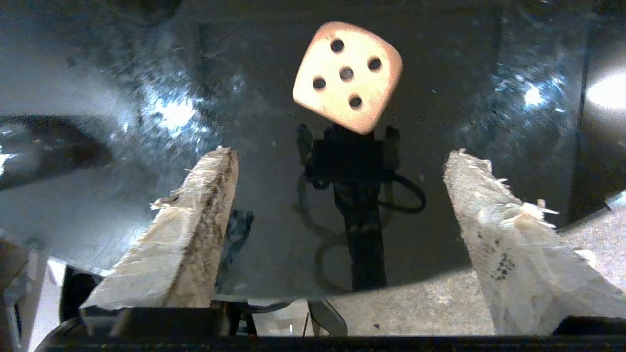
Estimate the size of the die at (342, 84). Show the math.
Real span ~ 5.1 cm
Endpoints: (326, 118), (369, 32)
Apparent span = sqrt((369 - 326)**2 + (118 - 32)**2) = 96 px
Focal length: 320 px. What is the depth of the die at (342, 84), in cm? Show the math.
Distance from the camera = focal length * real span / apparent span = 320 * 5.1 / 96 = 17.0 cm
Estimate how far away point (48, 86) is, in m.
0.248
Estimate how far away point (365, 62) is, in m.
0.169
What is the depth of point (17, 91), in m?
0.251
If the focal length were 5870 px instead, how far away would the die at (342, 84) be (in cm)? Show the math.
Distance from the camera = focal length * real span / apparent span = 5870 * 5.1 / 96 = 311.8 cm
